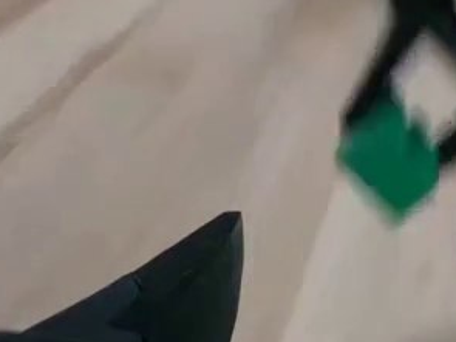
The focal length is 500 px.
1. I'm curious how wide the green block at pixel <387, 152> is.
1.3 inches
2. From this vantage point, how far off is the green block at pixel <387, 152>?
6.4 inches
